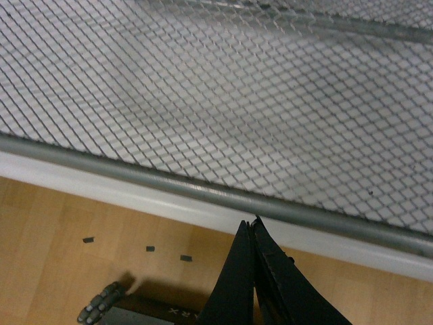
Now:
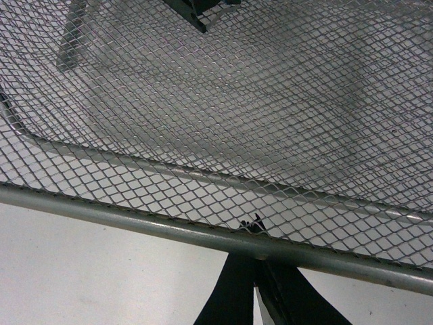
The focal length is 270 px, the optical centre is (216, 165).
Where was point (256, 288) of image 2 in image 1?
on the gripper
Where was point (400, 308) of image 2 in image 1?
out of view
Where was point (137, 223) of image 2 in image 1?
moved
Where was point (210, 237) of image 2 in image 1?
moved
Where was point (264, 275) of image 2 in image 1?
on the gripper
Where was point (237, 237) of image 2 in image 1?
on the gripper
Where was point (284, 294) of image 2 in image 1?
on the gripper
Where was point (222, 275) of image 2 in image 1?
on the gripper
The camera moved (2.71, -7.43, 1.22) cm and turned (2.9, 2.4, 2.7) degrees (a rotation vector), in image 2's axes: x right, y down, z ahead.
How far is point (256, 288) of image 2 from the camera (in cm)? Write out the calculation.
Match in image 1: it moves with the camera, so can't triangulate
Estimated depth ≈ 8.3 cm
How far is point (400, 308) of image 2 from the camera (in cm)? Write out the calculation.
Match in image 1: out of view, so can't triangulate
Estimated depth ≈ 15.4 cm
